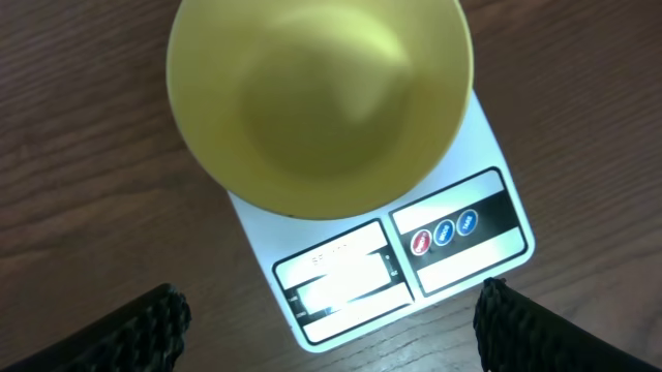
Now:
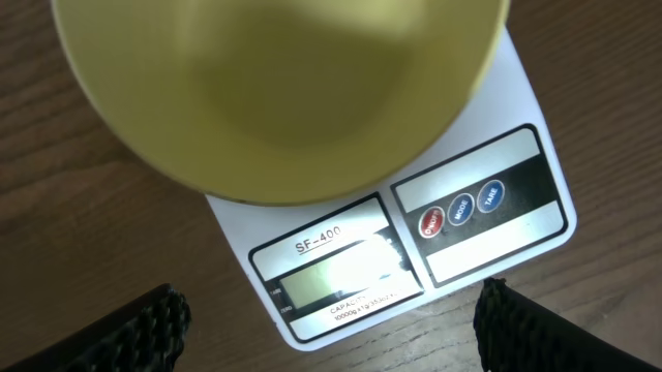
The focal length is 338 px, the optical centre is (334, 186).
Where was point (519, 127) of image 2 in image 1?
[487, 169]
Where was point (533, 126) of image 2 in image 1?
[498, 168]
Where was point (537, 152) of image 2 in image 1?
[501, 188]
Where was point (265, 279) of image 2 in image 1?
[284, 288]
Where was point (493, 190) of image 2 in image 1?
[469, 217]
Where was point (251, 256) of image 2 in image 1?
[275, 268]
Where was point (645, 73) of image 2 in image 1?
[580, 132]
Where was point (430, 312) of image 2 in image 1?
[420, 321]
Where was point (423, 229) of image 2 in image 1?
[414, 248]
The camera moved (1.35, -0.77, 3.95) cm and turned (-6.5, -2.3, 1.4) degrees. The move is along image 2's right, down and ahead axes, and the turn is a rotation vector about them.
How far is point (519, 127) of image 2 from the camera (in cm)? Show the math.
In image 1: (487, 169)
Lens distortion: small
Without the rotation = (487, 169) rotated by (6.5, 2.3, -1.4) degrees = (505, 125)
Shift in x = 505 − 519 = -14 px
Pixels from centre = 505 − 334 = 171 px
Depth = (focal length × move right − pixels from centre × move ahead) ÷ shift = (338 × 1.35 − 171 × 3.95) ÷ (-14) = (456.3 − 675.45) ÷ (-14) = -219.15 ÷ (-14) = 15.7 cm
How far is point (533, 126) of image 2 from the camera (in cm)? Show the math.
In image 1: (498, 168)
Lens distortion: small
Without the rotation = (498, 168) rotated by (6.5, 2.3, -1.4) degrees = (516, 124)
Shift in x = 516 − 533 = -17 px
Pixels from centre = 516 − 334 = 182 px
Depth = (focal length × move right − pixels from centre × move ahead) ÷ shift = (338 × 1.35 − 182 × 3.95) ÷ (-17) = (456.3 − 718.9) ÷ (-17) = -262.6 ÷ (-17) = 15.4 cm
